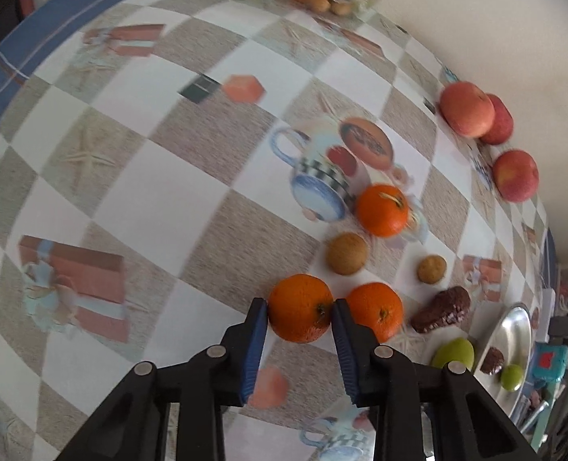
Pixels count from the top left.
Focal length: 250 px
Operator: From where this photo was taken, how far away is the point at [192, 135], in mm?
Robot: Roughly 142 millimetres
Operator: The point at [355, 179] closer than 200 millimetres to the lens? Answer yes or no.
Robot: Yes
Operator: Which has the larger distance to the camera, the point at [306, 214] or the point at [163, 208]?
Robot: The point at [306, 214]
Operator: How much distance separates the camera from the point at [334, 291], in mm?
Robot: Roughly 153 millimetres
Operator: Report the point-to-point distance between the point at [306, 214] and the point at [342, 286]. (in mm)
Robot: Roughly 52 millimetres
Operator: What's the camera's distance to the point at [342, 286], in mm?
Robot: Roughly 155 millimetres
